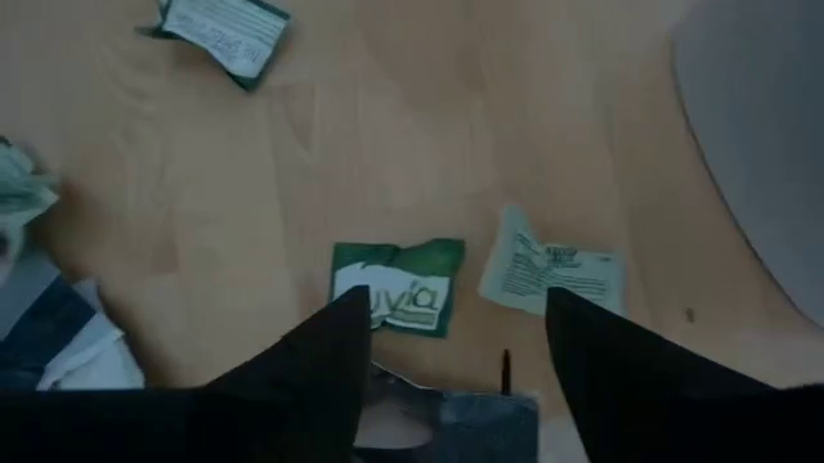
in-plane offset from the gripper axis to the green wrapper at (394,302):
Left by 1.9 cm, then down by 2.5 cm
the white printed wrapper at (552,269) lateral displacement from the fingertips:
Right by 4.2 cm
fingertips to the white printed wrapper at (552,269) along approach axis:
4.9 cm
